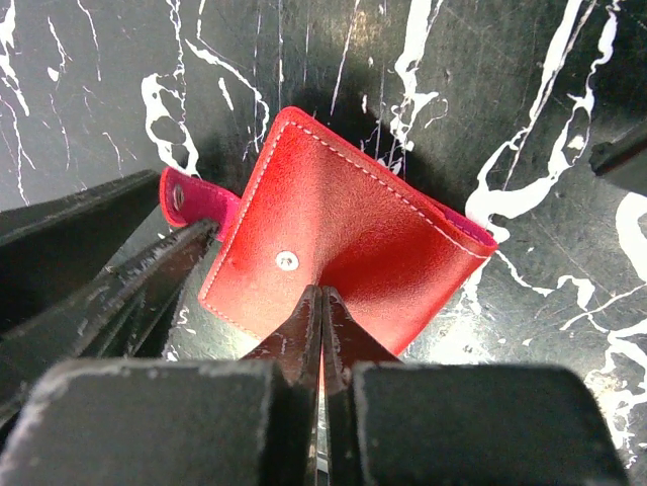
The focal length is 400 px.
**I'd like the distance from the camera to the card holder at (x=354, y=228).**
I'd say 13.2 centimeters.

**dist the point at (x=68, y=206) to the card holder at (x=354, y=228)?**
Around 9.9 centimeters, point to point.

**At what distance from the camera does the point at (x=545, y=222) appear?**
That's 11.8 centimeters.

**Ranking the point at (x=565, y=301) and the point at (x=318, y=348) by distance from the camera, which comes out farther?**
The point at (x=565, y=301) lies farther out.

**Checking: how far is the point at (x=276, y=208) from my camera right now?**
Close to 13.9 centimeters.

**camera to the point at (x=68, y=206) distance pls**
That's 13.6 centimeters.

